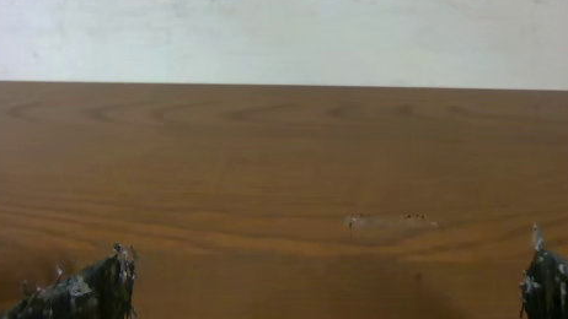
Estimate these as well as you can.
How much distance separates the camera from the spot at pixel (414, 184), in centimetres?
39.6 cm

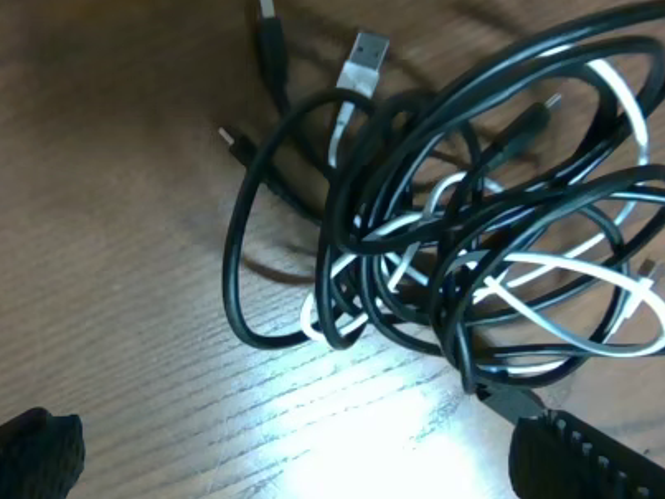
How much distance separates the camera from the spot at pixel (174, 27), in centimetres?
19.2 cm

